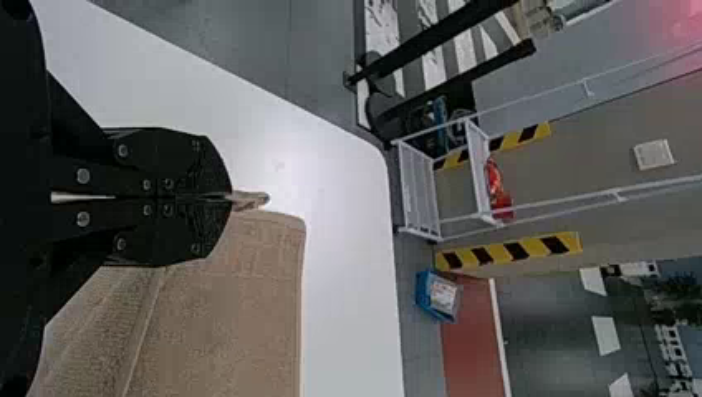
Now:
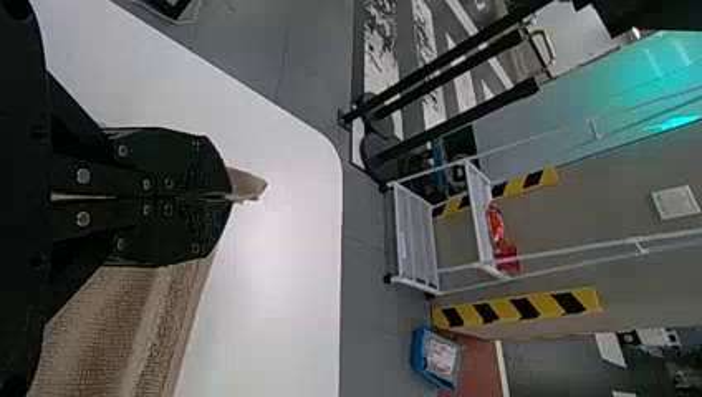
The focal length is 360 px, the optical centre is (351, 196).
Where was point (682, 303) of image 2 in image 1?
[651, 242]
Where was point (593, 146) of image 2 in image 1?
[584, 102]
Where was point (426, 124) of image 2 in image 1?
[425, 79]
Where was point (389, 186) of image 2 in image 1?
[393, 144]
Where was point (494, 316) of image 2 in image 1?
[489, 258]
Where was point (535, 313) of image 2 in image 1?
[525, 254]
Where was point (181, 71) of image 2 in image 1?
[289, 122]
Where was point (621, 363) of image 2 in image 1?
[602, 292]
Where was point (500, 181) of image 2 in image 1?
[498, 135]
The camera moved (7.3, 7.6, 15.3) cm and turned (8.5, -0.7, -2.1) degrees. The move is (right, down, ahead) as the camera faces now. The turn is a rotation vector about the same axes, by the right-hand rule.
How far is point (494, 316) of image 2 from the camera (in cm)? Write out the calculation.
In image 1: (489, 258)
Lens distortion: small
With the camera's turn undone = (489, 258) rotated by (-8.5, 0.7, 2.1) degrees = (496, 321)
Shift in y = 321 - 316 = 5 px, too small to triangulate
Depth by eye: about 179.4 cm
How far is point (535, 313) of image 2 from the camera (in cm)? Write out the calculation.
In image 1: (525, 254)
Lens distortion: small
With the camera's turn undone = (525, 254) rotated by (-8.5, 0.7, 2.1) degrees = (534, 318)
Shift in y = 318 - 313 = 5 px, too small to triangulate
Depth by eye: about 167.3 cm
